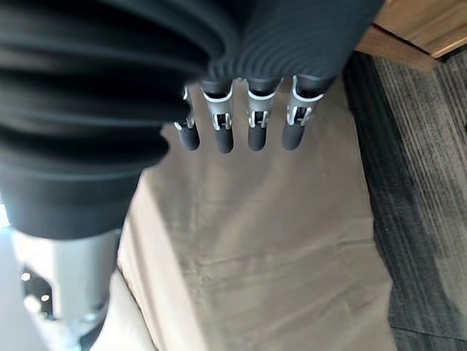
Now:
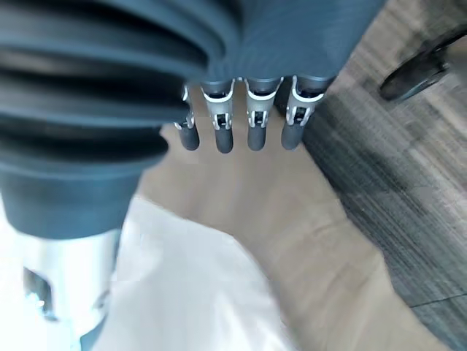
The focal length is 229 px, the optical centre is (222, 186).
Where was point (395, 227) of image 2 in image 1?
[410, 256]
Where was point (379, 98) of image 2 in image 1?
[460, 128]
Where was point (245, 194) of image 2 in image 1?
[289, 190]
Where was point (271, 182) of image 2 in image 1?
[317, 184]
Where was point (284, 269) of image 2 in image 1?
[301, 272]
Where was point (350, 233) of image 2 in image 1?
[370, 255]
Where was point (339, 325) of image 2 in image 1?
[331, 333]
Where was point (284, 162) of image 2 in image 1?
[335, 166]
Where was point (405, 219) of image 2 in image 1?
[424, 253]
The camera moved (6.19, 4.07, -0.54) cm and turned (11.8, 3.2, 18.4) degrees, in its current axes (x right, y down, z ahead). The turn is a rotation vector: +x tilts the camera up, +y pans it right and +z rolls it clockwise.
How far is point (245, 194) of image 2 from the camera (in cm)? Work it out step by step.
Same point in image 1: (289, 190)
Lens distortion: small
With the camera's turn undone = (289, 190) rotated by (-11.8, -3.2, -18.4) degrees = (282, 217)
Shift in x = 282 - 245 = 37 px
Pixels from centre = 282 - 222 = 60 px
Depth = (focal length * move right - pixels from centre * move ahead) / shift = (229 * 6.19 - 60 * (-0.54)) / 37 = (1417.51 - (-32.4)) / 37 = 1449.91 / 37 = 39.2 cm
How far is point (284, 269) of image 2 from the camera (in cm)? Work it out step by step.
Same point in image 1: (301, 272)
Lens distortion: small
With the camera's turn undone = (301, 272) rotated by (-11.8, -3.2, -18.4) degrees = (326, 297)
Shift in x = 326 - 284 = 42 px
Pixels from centre = 326 - 222 = 104 px
Depth = (focal length * move right - pixels from centre * move ahead) / shift = (229 * 6.19 - 104 * (-0.54)) / 42 = (1417.51 - (-56.16)) / 42 = 1473.67 / 42 = 35.1 cm
